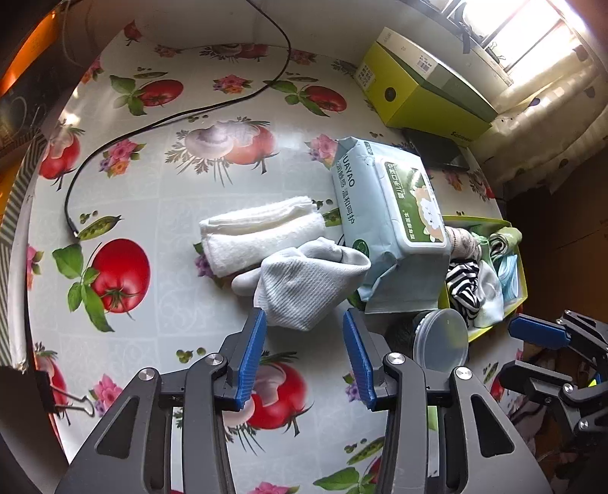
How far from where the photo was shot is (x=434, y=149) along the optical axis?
33.0 centimetres

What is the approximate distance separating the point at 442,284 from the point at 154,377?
24.5 cm

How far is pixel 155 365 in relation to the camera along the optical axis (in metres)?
0.151

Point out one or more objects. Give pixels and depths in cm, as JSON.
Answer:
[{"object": "rolled white towel", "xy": [262, 236], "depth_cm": 18.6}, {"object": "crumpled grey ribbed sock", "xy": [308, 285], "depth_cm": 16.1}]

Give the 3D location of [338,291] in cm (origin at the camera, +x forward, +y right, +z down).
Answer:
(16.4, 2.5, 2.6)

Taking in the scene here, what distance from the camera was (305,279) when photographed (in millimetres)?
161

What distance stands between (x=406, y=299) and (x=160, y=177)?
268 millimetres

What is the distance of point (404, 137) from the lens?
12.89 inches

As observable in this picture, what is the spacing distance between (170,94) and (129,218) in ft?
0.633

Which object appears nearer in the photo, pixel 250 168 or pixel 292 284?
pixel 292 284

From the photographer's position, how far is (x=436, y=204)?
0.200 meters

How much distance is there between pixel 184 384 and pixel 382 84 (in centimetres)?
43.0

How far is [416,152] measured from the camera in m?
0.319

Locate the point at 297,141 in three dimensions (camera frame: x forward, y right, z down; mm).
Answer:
(253, -6, -133)

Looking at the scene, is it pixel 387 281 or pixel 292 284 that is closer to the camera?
pixel 292 284

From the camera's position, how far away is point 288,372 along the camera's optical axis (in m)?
0.182

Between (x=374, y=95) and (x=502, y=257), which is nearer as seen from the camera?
(x=502, y=257)

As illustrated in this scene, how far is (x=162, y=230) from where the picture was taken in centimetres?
18.4
